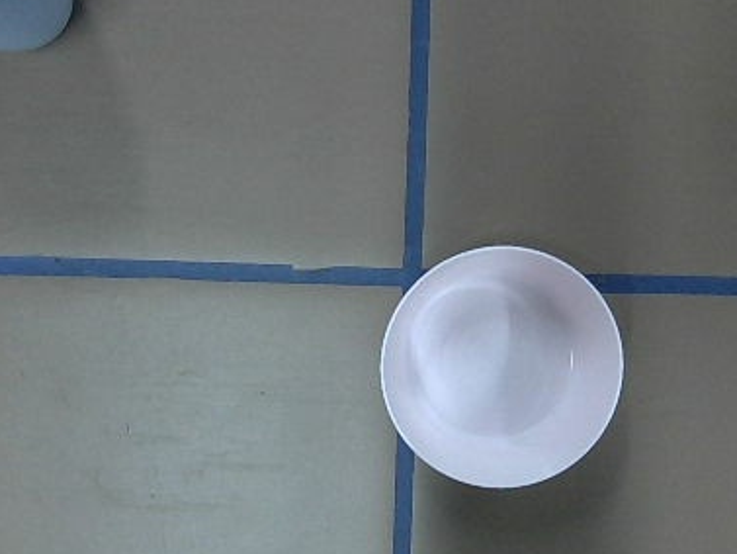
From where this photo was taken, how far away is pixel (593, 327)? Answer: 17.8 inches.
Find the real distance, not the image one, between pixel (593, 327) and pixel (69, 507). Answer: 11.7 inches.
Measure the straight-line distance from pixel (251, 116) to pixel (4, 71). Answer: 5.1 inches.
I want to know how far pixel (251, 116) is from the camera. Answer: 19.1 inches.
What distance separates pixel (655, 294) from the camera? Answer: 18.9 inches.
